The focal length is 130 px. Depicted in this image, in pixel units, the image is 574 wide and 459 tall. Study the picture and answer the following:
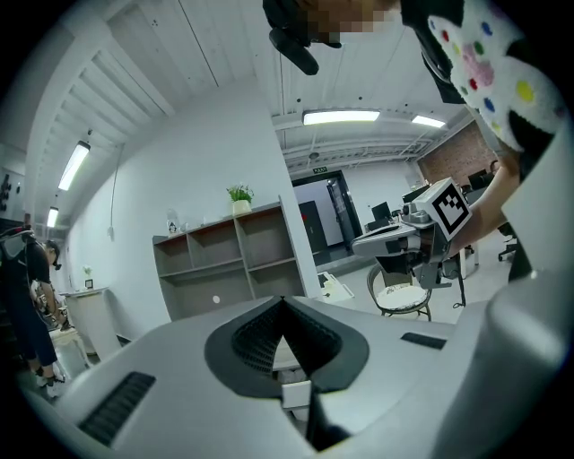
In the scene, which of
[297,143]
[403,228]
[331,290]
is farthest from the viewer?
[297,143]

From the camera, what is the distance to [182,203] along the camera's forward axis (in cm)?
86.2

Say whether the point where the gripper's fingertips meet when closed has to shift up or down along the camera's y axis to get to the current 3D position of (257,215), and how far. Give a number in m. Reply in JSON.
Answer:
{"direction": "up", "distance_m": 0.128}

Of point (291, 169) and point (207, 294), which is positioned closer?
point (207, 294)

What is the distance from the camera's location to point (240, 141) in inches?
35.77

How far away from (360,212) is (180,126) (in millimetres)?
4102

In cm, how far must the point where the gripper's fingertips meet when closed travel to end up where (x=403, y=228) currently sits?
21.1

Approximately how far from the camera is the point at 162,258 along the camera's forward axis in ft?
2.472

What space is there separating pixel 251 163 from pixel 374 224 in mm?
3229

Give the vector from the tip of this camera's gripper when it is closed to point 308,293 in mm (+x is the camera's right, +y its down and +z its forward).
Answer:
(135, 345, 659)

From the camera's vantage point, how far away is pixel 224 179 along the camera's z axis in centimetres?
87.1

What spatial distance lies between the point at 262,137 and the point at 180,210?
2.703 feet

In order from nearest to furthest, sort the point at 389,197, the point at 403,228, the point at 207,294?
1. the point at 403,228
2. the point at 207,294
3. the point at 389,197

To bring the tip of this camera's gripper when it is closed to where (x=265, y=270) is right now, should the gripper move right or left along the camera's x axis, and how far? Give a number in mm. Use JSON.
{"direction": "left", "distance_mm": 131}

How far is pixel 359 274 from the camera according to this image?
110.82 inches

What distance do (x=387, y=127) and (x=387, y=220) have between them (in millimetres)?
2262

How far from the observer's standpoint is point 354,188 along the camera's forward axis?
11.808 feet

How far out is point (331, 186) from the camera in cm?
410.3

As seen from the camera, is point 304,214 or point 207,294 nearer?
point 207,294

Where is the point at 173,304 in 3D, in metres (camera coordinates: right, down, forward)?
(-0.785, 0.535, 0.713)

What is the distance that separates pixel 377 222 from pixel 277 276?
306.5 centimetres

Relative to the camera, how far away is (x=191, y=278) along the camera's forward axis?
801mm

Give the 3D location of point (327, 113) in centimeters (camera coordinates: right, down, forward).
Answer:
(55.7, -151.3, 141.5)

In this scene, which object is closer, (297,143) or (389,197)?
(297,143)

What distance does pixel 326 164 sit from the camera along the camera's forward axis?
3.495 m

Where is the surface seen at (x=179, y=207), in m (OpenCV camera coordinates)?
(-0.792, -0.157, 0.860)

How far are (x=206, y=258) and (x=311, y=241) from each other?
340.7 centimetres
